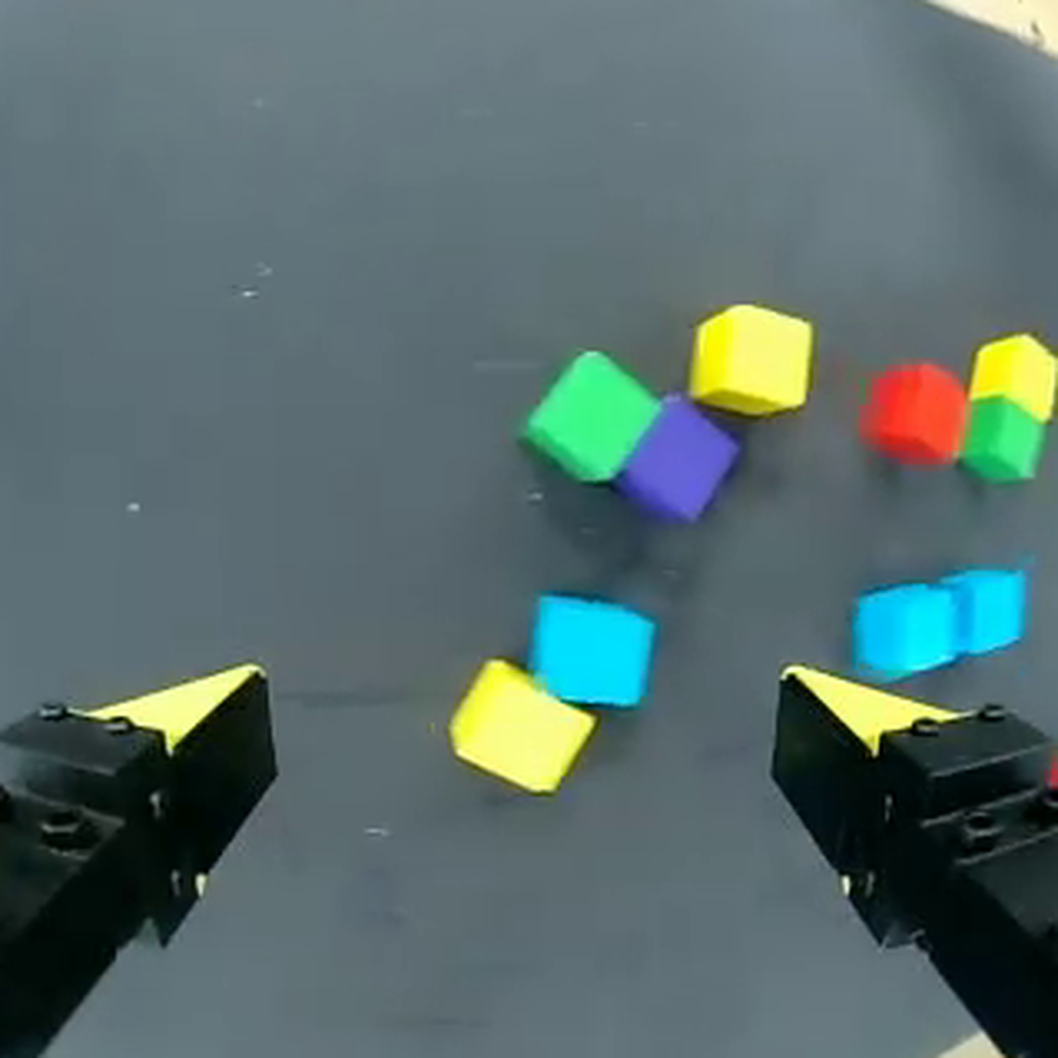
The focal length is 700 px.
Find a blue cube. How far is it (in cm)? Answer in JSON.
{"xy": [592, 648], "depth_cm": 21.2}
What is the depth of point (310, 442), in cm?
22.9
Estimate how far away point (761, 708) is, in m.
0.25
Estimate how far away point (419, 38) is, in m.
0.25
